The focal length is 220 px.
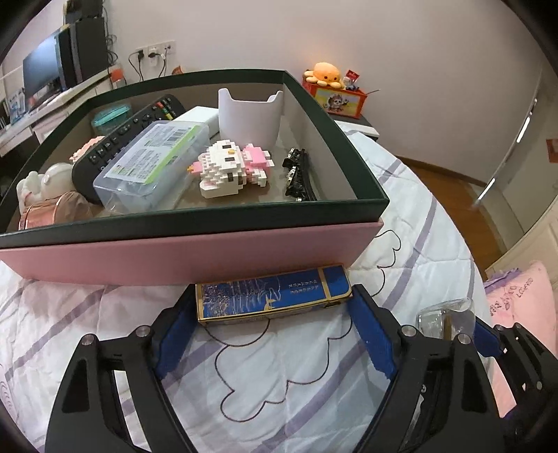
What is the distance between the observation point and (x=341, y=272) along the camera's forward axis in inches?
4.39

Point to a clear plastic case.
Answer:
[153, 160]

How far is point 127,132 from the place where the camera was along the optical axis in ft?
0.477

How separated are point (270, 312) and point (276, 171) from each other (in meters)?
0.114

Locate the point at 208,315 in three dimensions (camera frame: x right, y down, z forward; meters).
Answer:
(-0.032, 0.041, 0.095)

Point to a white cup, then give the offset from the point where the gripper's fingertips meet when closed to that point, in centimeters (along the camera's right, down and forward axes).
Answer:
(249, 117), offset (-1.8, -12.1, 1.8)

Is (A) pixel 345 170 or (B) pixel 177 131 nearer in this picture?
(A) pixel 345 170

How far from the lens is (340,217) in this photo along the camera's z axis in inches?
3.34

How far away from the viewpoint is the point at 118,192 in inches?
4.18

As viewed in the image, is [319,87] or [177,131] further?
[319,87]

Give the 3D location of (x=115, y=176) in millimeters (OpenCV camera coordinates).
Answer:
(-104, -35, 110)

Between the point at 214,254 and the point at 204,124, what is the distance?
0.119 metres

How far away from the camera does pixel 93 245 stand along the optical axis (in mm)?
72

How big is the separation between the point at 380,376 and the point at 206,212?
121 millimetres

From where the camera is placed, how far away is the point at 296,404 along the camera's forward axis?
79mm

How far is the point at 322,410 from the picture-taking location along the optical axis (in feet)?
0.253

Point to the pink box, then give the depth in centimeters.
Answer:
(195, 253), 8.5 centimeters

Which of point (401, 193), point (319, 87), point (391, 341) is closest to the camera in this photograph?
point (391, 341)

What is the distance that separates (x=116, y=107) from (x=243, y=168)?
219 mm

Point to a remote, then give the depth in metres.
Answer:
[129, 136], 0.147 metres

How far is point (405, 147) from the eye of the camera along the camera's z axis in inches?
56.99
